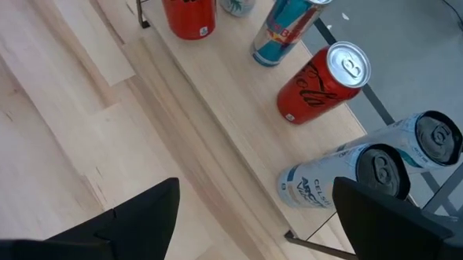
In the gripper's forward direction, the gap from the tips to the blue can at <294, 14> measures 0.22 metres.
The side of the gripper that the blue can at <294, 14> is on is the right.
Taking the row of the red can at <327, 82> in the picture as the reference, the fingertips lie below it.
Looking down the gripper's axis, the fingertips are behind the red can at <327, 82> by 0.18 metres.
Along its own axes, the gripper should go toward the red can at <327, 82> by 0.09 metres right and 0.02 metres up.
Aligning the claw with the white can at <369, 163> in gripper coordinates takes 0.10 metres right and 0.04 metres down.
